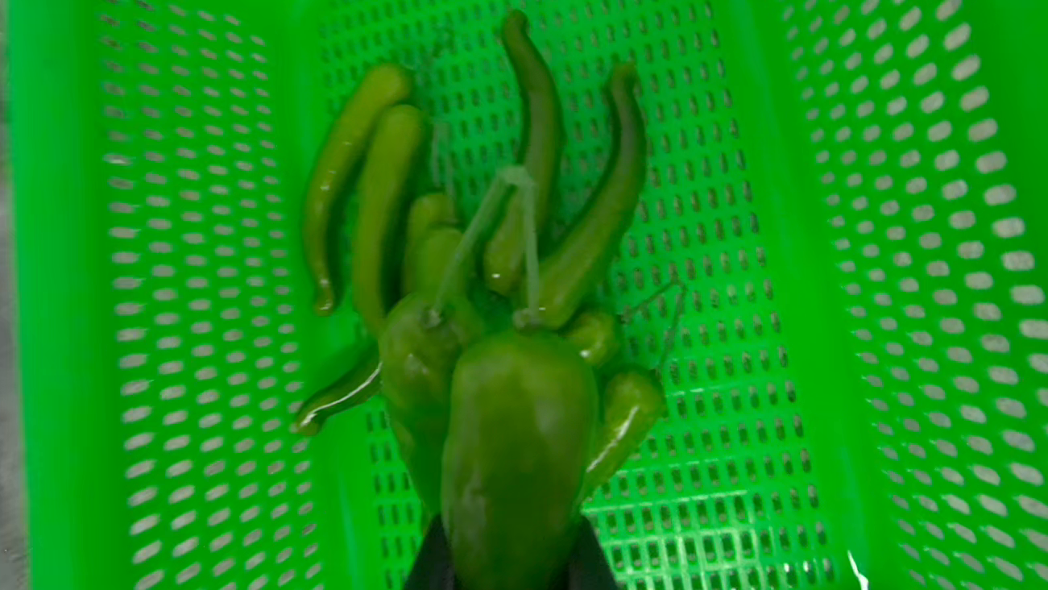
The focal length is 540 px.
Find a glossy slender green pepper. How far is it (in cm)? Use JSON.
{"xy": [399, 138], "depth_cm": 20.9}
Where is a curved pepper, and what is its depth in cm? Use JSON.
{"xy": [512, 587], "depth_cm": 7.3}
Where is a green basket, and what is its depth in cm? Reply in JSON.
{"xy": [931, 507], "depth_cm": 16.6}
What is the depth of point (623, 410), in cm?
18.7
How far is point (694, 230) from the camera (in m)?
0.21
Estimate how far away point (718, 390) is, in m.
0.21
